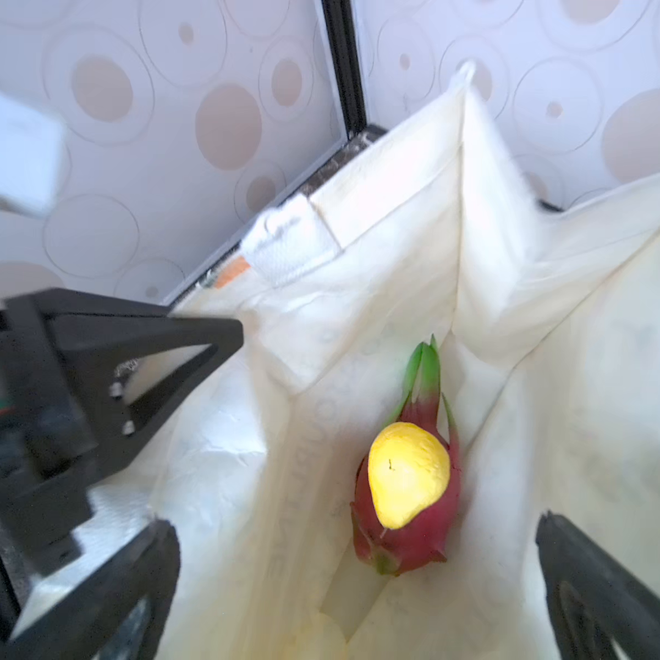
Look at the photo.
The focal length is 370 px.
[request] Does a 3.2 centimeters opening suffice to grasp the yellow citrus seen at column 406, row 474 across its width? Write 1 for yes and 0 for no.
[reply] 0
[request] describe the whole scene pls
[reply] The camera looks down into an open whitish bag with a pink dragon fruit and a yellow pear- or lemon-shaped fruit at the bottom. Black gripper parts show at the left and along the lower edges. Behind the bag are pale panels printed with circles and beige dots.
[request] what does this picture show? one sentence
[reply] A wrist or gripper camera view into an open off-white bag holding two pieces of fruit, with black gripper parts at the edges.
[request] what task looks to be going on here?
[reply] Bagging or unbagging fruit
